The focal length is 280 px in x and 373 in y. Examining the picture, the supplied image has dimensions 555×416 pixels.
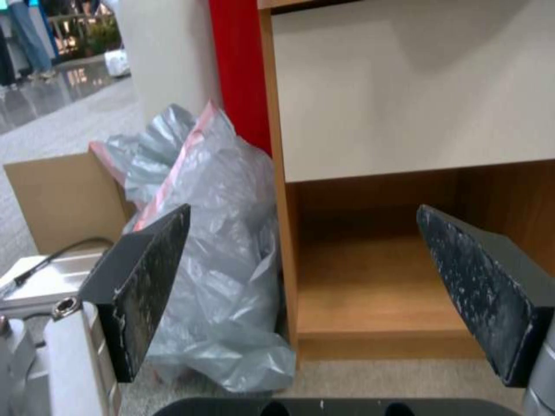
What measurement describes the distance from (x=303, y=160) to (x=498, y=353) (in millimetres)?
276

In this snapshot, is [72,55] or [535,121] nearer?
[535,121]

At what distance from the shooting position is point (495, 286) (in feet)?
0.27

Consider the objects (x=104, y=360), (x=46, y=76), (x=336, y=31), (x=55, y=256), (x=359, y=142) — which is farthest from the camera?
(x=46, y=76)

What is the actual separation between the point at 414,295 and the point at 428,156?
0.23 metres

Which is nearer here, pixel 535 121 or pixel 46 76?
pixel 535 121

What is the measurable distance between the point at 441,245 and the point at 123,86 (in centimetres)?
366.4

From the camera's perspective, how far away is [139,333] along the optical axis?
0.09 m

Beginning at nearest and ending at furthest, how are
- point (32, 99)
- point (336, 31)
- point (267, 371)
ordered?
point (336, 31), point (267, 371), point (32, 99)

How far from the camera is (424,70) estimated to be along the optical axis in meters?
0.29

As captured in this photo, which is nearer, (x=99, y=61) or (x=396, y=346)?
(x=396, y=346)

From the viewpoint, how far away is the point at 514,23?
26.9 centimetres

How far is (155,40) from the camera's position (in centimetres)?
85.3

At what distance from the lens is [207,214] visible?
1.465 feet

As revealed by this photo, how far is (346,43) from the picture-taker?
0.949 ft

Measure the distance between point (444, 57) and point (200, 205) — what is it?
357 mm

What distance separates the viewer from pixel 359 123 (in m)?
0.32

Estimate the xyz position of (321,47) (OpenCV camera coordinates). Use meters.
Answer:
(0.045, -0.125, 0.292)

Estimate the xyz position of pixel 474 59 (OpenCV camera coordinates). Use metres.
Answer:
(0.199, -0.112, 0.284)

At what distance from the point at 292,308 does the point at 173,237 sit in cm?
35.6

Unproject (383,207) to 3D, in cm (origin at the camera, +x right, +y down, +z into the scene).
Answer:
(25.2, 0.0, 68.0)

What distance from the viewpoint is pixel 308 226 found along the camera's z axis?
2.171 feet

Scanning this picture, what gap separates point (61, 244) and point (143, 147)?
39.0cm
